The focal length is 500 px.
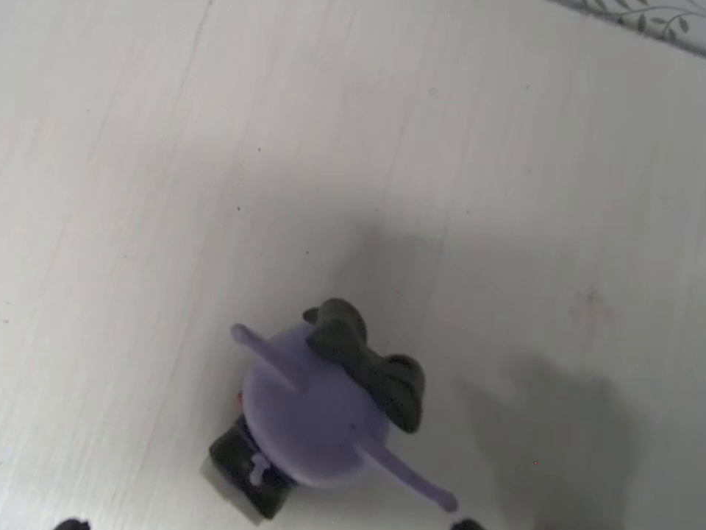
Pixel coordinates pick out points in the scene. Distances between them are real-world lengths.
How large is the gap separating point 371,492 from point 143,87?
0.417 ft

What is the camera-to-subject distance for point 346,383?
10.7 centimetres

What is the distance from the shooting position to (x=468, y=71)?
0.165m

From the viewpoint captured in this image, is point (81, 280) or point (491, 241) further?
point (491, 241)

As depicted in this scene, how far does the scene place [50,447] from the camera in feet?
0.397

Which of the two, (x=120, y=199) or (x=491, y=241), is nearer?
(x=120, y=199)

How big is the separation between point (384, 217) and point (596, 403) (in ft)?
0.264

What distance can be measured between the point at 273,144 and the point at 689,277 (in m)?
0.134

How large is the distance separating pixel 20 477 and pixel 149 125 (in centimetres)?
9.7

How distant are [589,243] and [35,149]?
16.7 centimetres

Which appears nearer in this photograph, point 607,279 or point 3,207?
point 3,207

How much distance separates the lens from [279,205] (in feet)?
0.474

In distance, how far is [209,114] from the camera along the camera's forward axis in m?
0.143

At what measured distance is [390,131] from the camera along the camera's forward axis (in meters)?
0.156

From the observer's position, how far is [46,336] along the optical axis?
124 mm

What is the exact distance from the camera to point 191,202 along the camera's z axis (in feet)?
0.454

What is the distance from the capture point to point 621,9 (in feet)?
0.864

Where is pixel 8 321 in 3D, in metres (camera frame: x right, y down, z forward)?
(-0.094, 0.014, 0.122)

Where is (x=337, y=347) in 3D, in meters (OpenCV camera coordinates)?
(-0.004, 0.016, 0.106)

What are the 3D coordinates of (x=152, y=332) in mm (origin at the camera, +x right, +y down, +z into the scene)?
(-56, 18, 131)
